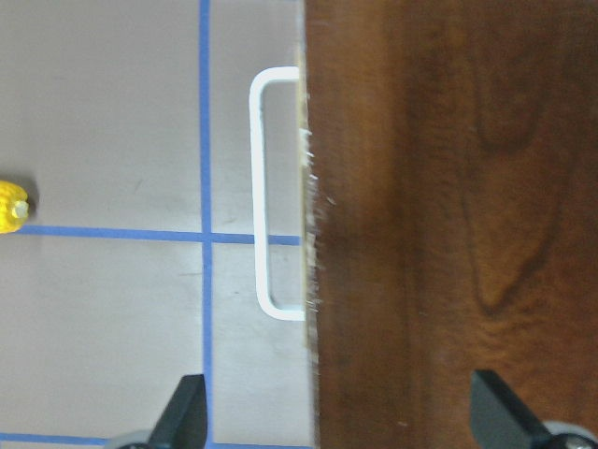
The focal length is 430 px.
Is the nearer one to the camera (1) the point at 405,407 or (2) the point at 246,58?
(1) the point at 405,407

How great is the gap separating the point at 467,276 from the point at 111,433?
0.427 m

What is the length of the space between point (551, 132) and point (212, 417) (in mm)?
417

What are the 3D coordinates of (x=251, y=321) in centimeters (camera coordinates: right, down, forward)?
(-5.1, 9.8, 44.8)

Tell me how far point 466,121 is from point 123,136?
1.064 feet

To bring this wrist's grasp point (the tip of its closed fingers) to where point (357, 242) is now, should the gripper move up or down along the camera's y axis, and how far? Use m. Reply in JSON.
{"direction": "up", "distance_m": 0.049}

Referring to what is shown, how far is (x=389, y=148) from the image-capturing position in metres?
0.219

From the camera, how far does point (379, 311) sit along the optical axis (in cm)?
22.8

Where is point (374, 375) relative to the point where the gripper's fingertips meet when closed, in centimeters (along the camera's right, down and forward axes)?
(2.7, 2.3, 7.3)

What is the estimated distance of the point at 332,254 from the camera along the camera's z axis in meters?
0.225

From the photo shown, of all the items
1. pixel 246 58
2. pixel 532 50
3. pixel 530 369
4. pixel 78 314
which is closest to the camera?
pixel 532 50

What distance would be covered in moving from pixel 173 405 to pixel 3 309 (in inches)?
16.60

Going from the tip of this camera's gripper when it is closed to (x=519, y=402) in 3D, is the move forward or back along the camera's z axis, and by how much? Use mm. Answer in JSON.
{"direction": "back", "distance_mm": 39}

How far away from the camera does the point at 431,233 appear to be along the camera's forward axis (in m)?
0.223

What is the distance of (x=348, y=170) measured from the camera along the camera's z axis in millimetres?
220

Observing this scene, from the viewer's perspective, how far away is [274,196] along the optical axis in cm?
42.6

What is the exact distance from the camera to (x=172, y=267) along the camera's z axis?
0.438 metres

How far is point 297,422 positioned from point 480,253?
327 mm

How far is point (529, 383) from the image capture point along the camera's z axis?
23.4cm

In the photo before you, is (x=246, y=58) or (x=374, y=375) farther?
(x=246, y=58)

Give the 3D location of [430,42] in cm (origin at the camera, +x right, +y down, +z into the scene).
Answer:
(6.3, -9.0, 21.2)

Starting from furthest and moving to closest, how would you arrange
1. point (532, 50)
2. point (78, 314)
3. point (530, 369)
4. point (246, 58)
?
point (78, 314) → point (246, 58) → point (530, 369) → point (532, 50)

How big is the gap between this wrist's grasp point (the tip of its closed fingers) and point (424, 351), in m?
0.089

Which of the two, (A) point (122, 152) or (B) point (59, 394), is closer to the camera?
(A) point (122, 152)

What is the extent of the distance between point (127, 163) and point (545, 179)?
357mm

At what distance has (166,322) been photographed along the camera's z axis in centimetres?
44.7

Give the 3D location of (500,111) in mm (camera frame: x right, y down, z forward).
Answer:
(99, -57, 215)
